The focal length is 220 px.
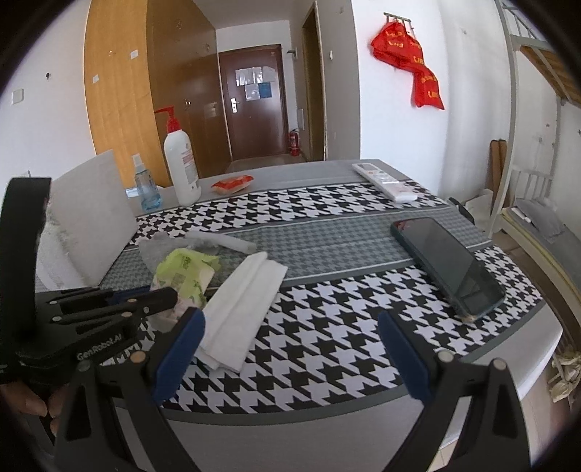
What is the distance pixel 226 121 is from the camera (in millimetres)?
3214

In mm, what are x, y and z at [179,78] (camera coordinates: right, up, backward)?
(-954, 1437, -1312)

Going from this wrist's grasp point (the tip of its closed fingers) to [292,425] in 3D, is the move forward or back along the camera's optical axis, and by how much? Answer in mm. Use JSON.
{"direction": "back", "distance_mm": 20}

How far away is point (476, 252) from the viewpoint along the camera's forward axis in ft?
0.720

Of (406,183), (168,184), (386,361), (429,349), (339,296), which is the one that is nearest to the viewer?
(429,349)

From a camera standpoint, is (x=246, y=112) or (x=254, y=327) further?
(x=246, y=112)

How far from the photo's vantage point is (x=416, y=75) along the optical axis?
0.890m

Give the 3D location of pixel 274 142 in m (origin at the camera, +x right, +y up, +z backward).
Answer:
(-0.285, 1.802, -3.538)

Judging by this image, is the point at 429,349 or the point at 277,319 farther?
the point at 277,319

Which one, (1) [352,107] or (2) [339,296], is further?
(1) [352,107]

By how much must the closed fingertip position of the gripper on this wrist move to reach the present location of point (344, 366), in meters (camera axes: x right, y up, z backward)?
(0.037, -0.050, -0.012)

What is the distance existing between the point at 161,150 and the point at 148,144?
0.111m

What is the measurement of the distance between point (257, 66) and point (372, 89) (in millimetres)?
2808

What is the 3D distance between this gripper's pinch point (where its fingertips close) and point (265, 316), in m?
0.062

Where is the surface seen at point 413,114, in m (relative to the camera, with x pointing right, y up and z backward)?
(0.791, 0.860, -1.091)

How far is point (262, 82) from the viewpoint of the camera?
2.879m

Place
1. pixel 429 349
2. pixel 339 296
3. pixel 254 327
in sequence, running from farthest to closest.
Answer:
pixel 339 296 > pixel 254 327 > pixel 429 349

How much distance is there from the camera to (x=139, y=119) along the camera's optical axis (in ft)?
3.349

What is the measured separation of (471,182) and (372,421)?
212.5 centimetres

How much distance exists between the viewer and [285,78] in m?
2.875

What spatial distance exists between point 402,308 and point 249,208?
0.272m

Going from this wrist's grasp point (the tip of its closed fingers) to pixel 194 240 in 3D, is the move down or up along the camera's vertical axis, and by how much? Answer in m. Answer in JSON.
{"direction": "up", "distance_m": 0.045}

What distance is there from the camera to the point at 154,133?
110.0 centimetres

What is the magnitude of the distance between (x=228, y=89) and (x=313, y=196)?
3695mm

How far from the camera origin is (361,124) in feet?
3.739

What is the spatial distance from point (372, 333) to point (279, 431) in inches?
4.08

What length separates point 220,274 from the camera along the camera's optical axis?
23.2cm
